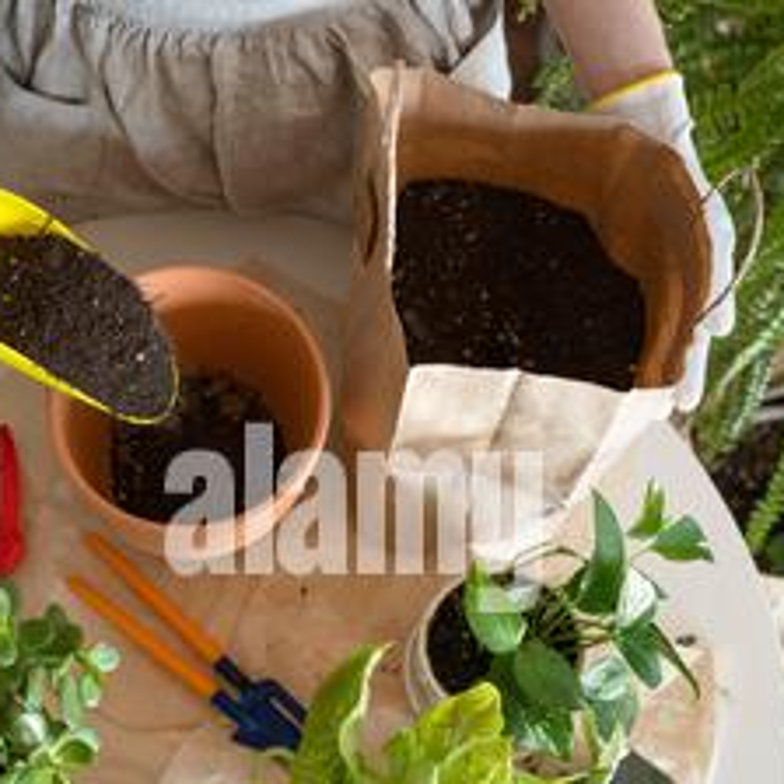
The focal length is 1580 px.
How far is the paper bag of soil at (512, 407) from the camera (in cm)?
98.5
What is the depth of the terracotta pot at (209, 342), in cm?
103.2
